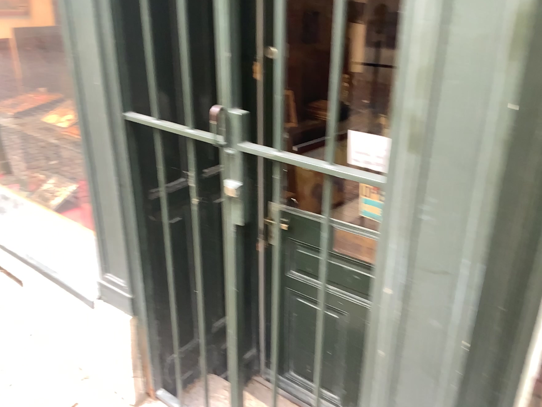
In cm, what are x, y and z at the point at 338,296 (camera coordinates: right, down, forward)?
(27, 37, 197)

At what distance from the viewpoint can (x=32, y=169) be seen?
2908 millimetres

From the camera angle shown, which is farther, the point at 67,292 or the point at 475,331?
the point at 67,292

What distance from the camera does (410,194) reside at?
0.90 m

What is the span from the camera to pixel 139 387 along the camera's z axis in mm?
1786

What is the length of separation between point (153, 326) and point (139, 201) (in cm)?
54

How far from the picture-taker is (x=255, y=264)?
2180 millimetres

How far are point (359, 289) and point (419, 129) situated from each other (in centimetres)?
115

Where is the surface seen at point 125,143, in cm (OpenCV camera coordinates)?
(-44, -18, 147)

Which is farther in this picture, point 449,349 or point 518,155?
point 449,349

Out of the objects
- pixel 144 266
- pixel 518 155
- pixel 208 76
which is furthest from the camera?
pixel 144 266

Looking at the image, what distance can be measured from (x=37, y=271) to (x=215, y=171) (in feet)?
2.77

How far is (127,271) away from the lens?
1.62 m

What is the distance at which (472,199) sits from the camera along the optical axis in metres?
0.84

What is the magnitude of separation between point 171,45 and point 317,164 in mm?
545

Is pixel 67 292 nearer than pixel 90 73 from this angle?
No

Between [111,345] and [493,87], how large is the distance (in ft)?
5.03

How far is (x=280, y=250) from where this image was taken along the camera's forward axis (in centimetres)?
211

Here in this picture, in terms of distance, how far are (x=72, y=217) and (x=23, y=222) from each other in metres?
0.24

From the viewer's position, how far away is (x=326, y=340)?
2.10 meters

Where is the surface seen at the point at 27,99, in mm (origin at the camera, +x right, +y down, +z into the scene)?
(-1344, -575, 2720)

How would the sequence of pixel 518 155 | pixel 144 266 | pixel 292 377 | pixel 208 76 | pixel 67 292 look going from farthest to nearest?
1. pixel 292 377
2. pixel 67 292
3. pixel 144 266
4. pixel 208 76
5. pixel 518 155

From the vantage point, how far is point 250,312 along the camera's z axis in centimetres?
231
